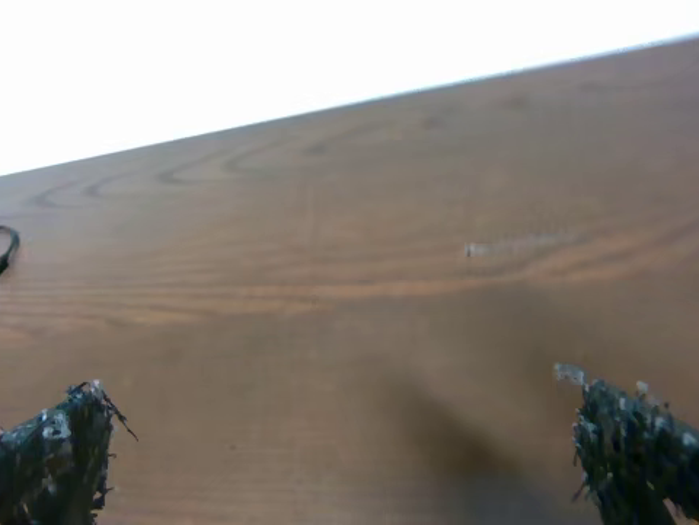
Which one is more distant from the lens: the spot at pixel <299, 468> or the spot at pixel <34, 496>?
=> The spot at pixel <299, 468>
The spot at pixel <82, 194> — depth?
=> Around 60.3cm
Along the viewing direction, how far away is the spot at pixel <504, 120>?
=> Around 49.8cm
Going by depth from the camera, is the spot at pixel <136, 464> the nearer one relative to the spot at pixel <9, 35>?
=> Yes
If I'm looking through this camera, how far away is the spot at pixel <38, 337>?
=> Around 41.1cm
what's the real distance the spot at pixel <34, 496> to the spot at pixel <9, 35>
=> Around 71.1cm
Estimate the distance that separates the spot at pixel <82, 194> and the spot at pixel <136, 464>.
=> Around 43.3cm
